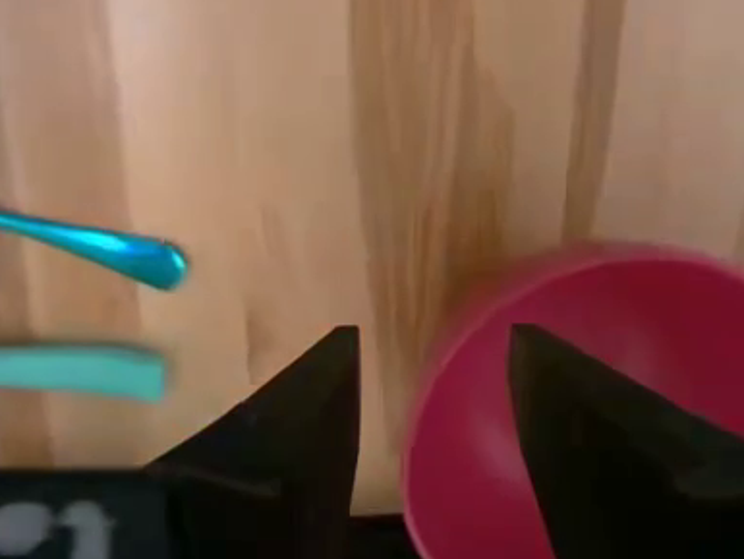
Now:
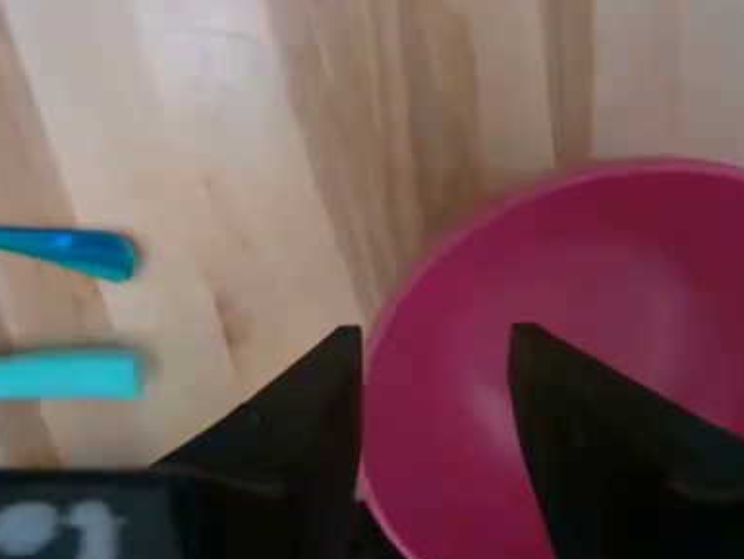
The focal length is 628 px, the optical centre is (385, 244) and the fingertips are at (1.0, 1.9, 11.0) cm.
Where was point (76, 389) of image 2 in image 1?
[93, 388]
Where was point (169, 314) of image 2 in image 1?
[199, 326]
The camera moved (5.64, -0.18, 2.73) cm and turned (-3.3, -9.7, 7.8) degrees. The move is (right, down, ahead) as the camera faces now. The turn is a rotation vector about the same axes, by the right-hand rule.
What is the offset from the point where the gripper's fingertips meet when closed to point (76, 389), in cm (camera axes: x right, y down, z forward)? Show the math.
In image 1: (93, 388)
Lens distortion: small
Without the rotation = (93, 388) rotated by (3.3, 9.7, -7.8) degrees = (234, 372)
Disparity in x = 234 - 76 = 158 px
Pixels from centre = 234 - 385 = -151 px
Depth = (focal length * move right - pixels from centre * move ahead) / disparity = (628 * 5.64 - (-151) * 2.73) / 158 = (3541.92 - (-412.23)) / 158 = 3954.15 / 158 = 25.0 cm
Right of the camera = (x - centre x) * depth / focal length = (76 - 385) * 25.0 / 628 = -12.3 cm
Down from the camera = (y - centre y) * depth / focal length = (389 - 244) * 25.0 / 628 = 5.8 cm
Offset = (right, down, depth) - fingertips = (-12.3, 5.8, 25.0) - (1.0, 1.9, 11.0) = (-13.3, 3.9, 14.0) cm
Between the fingers? no
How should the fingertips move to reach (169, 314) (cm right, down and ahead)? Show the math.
In image 1: (199, 326)
Lens distortion: small
Without the rotation = (199, 326) rotated by (3.3, 9.7, -7.8) degrees = (320, 304)
Disparity in x = 320 - 169 = 151 px
Pixels from centre = 320 - 385 = -65 px
Depth = (focal length * move right - pixels from centre * move ahead) / disparity = (628 * 5.64 - (-65) * 2.73) / 151 = (3541.92 - (-177.45)) / 151 = 3719.37 / 151 = 24.6 cm
Right of the camera = (x - centre x) * depth / focal length = (169 - 385) * 24.6 / 628 = -8.5 cm
Down from the camera = (y - centre y) * depth / focal length = (314 - 244) * 24.6 / 628 = 2.7 cm
Offset = (right, down, depth) - fingertips = (-8.5, 2.7, 24.6) - (1.0, 1.9, 11.0) = (-9.5, 0.8, 13.6) cm
Between the fingers? no
